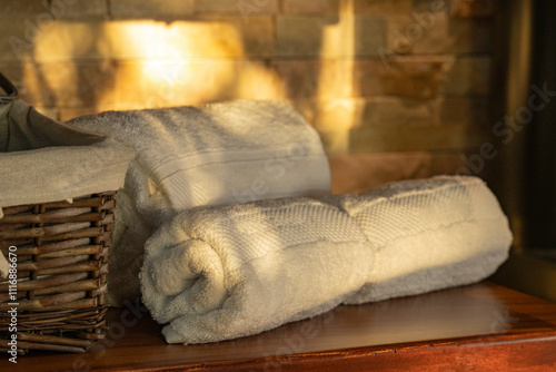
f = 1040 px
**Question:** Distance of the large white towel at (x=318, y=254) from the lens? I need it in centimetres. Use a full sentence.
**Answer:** Measured from the camera, the large white towel at (x=318, y=254) is 97.9 centimetres away.

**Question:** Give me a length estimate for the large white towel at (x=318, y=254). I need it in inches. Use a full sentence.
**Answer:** From one end to the other, the large white towel at (x=318, y=254) is roughly 13.8 inches.

